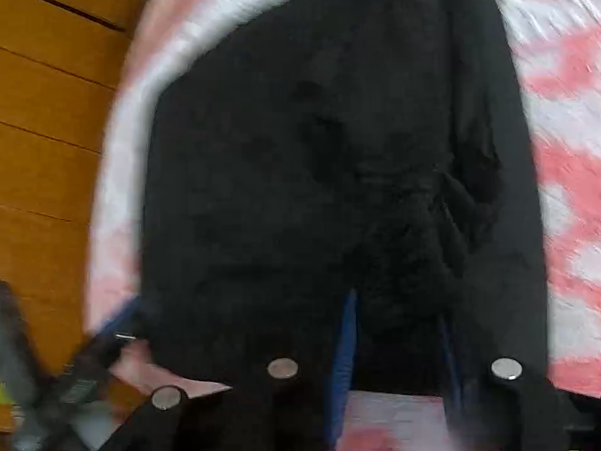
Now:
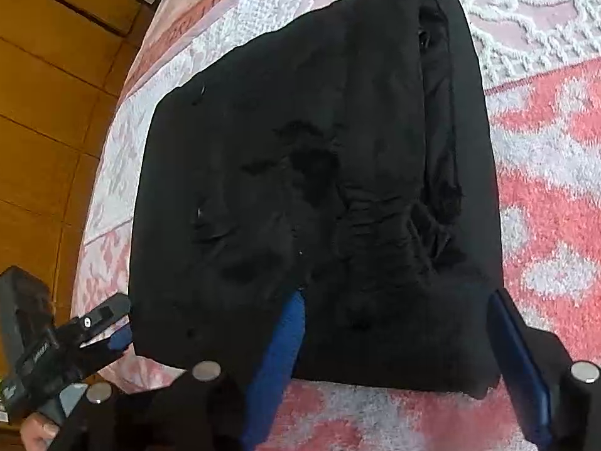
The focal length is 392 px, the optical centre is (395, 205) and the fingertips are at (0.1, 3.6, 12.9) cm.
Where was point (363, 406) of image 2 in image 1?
[394, 413]
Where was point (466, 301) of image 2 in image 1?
[507, 293]
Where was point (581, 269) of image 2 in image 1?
out of view
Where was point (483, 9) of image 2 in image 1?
out of view
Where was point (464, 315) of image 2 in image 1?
[506, 308]
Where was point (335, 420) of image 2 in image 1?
[365, 429]
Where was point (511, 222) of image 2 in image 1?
[552, 200]
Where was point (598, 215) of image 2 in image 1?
out of view
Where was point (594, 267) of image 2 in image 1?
out of view
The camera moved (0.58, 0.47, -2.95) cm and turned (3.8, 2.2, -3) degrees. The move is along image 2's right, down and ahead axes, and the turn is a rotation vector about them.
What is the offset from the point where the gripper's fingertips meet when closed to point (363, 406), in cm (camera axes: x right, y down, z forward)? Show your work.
Same point in image 1: (394, 413)
Lens distortion: noticeable, but triangulation still works here
Without the rotation = (394, 413) rotated by (-3.8, -2.2, 3) degrees = (367, 447)
Disparity in y = 447 - 406 = 41 px
Pixels from centre = 447 - 205 = 242 px
Depth = (focal length × move down - pixels from centre × move ahead) / disparity = (392 × 0.47 - 242 × (-2.95)) / 41 = (184.24 - (-713.9)) / 41 = 898.14 / 41 = 21.9 cm
Right of the camera ≈ -2.0 cm
Down from the camera ≈ 12.4 cm
Offset = (right, down, depth) - fingertips = (-2.0, 12.4, 21.9) - (0.1, 3.6, 12.9) = (-2.1, 8.8, 9.0) cm
Between the fingers? no
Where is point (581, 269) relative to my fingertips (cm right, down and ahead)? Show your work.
Same point in image 1: out of view, so can't triangulate
Estimated depth ≈ 18.9 cm
Right of the camera ≈ 9.9 cm
Down from the camera ≈ 3.4 cm
Offset = (right, down, depth) - fingertips = (9.9, 3.4, 18.9) - (0.1, 3.6, 12.9) = (9.8, -0.2, 6.0) cm
Between the fingers? no
